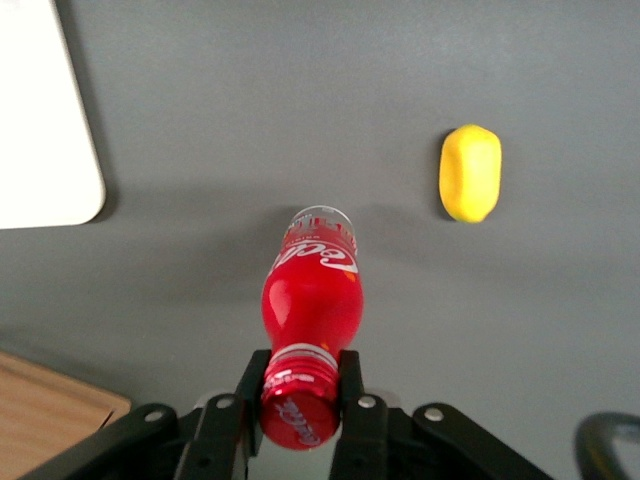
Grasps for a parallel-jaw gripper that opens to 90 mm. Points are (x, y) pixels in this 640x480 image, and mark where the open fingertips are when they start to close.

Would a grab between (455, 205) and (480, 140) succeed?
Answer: No

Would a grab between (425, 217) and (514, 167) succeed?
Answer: Yes

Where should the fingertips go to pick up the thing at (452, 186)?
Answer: [[430, 173], [502, 171]]

